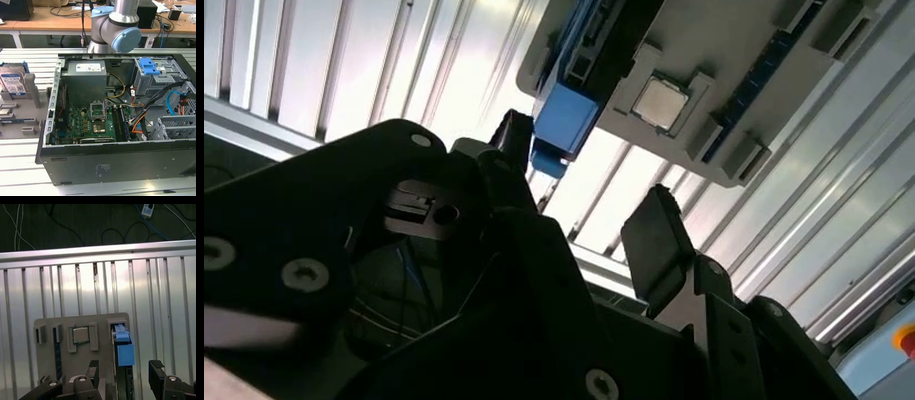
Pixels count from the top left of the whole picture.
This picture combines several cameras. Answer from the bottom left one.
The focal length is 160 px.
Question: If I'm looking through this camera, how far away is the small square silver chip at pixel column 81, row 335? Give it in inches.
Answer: Roughly 13.6in.

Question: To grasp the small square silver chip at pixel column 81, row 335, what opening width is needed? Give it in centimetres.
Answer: It measures about 3.1cm.

